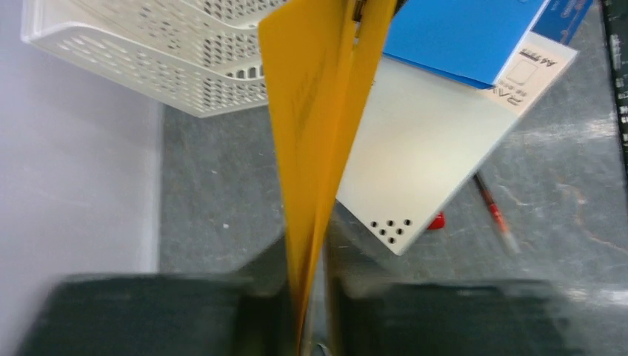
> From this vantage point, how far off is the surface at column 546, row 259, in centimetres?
Estimated at 38.9 centimetres.
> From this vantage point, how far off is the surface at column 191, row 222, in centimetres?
Estimated at 57.2 centimetres.
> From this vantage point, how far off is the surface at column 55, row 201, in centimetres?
Estimated at 46.8 centimetres.
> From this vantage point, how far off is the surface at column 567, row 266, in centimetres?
Estimated at 38.0 centimetres.
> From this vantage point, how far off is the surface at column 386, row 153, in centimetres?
Estimated at 42.0 centimetres.
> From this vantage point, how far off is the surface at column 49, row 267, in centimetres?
Estimated at 45.5 centimetres.
